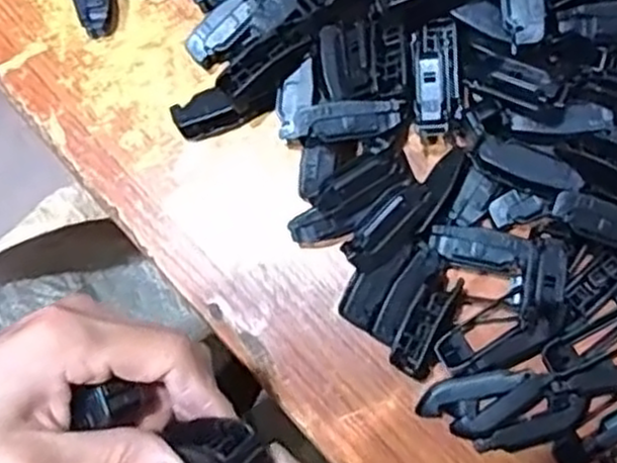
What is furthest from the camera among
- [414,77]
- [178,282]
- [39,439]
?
[178,282]

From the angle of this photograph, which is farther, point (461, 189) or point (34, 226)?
point (34, 226)

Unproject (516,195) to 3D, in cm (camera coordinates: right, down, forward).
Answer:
(9.9, -1.7, 34.6)

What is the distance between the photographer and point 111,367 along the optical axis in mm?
256

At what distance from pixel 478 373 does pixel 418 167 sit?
103 mm

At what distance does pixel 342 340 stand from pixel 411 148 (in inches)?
3.94

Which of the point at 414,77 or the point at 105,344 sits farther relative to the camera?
the point at 414,77

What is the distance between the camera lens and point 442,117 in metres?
0.337

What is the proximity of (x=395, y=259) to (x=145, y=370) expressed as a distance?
13.5 cm

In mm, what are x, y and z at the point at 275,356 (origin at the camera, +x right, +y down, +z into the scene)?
(-15, 59, 368)

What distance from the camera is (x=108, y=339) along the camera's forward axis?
25.6cm

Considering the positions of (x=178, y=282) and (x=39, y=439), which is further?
(x=178, y=282)

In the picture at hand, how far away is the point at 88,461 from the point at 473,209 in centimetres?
19.5

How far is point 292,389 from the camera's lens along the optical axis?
365mm

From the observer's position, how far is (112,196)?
1.259ft

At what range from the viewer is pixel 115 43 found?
39.2 centimetres

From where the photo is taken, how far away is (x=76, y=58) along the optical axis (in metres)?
0.393

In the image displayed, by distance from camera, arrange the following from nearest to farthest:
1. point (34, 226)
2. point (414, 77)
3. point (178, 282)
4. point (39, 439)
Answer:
point (39, 439) → point (414, 77) → point (178, 282) → point (34, 226)

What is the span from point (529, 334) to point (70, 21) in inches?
11.00

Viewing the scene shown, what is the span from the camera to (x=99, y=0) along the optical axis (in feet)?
1.252

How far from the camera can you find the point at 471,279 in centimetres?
36.0

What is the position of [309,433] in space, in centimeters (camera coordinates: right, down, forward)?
(0.2, 9.3, 36.1)

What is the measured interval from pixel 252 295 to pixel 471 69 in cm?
15.2
